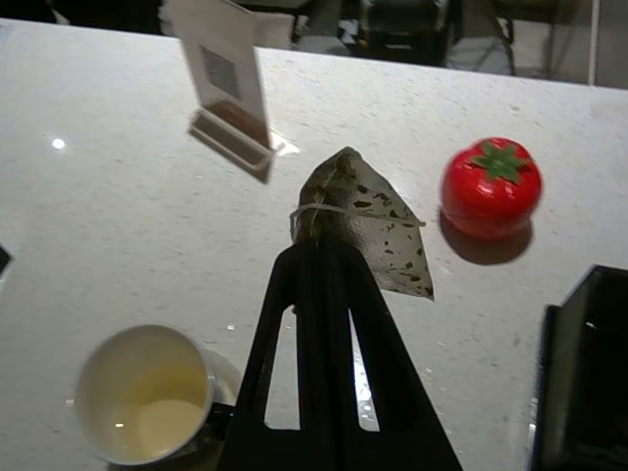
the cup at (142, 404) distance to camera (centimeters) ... 36.8
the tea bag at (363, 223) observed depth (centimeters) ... 14.2
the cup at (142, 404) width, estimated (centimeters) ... 8.4
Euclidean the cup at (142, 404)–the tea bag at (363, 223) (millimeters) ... 270
